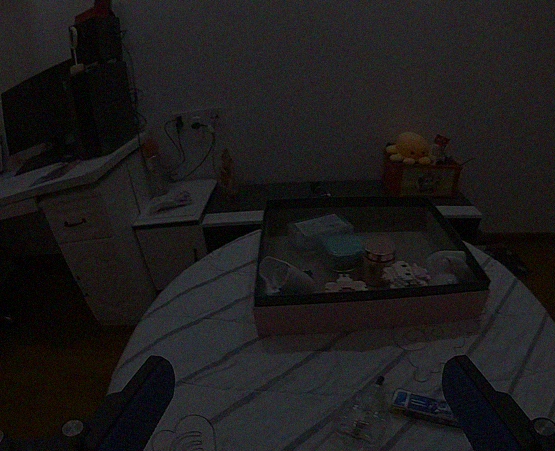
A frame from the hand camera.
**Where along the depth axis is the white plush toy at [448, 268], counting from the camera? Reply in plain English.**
35.1 centimetres.

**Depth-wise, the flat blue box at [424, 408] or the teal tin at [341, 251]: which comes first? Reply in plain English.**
The flat blue box sits closer.

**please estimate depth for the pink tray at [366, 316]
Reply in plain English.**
Looks like 33.9 centimetres.

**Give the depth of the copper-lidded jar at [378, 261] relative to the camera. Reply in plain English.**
Close to 38.9 centimetres.

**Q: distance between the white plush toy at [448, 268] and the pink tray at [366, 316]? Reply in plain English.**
Best guess: 11.9 centimetres.

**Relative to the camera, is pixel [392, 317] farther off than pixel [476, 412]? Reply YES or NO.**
YES

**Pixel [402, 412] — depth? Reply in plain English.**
Roughly 24.8 centimetres from the viewpoint.

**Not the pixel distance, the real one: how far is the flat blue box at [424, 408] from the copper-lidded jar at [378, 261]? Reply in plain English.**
Approximately 19.3 centimetres.

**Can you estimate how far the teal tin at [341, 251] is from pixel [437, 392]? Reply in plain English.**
The distance is about 22.1 centimetres.

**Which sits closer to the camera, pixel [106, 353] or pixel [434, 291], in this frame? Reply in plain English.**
Pixel [434, 291] is closer.

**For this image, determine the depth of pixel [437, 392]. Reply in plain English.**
Estimated at 26.2 centimetres.

